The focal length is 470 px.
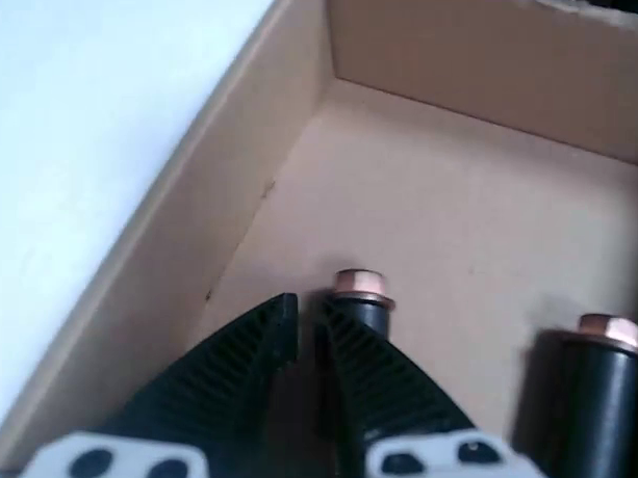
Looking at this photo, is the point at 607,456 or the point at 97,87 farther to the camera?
the point at 97,87

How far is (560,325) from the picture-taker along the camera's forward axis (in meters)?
0.136

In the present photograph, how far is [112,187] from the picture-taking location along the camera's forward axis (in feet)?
0.546

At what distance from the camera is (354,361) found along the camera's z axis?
103 mm

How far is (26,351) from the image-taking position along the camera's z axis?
0.144 metres

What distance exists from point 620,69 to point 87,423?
16.9 cm

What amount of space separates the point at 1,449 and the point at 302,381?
0.072m

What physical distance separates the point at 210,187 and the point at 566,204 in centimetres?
11.3

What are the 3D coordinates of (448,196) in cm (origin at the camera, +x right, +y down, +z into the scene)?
(4.3, -1.4, 15.7)

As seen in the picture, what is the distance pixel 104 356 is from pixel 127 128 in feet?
0.323

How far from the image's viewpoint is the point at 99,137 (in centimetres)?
17.6

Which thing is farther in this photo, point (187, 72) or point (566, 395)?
point (187, 72)

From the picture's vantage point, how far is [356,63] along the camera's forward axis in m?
0.173

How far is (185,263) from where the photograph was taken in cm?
12.9

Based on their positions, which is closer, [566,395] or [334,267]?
[566,395]

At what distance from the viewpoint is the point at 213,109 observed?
0.121 m

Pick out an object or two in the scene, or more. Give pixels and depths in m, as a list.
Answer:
- cardboard box (194,295): 0.139 m

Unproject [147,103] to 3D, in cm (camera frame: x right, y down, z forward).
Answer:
(-6.5, -5.2, 18.1)
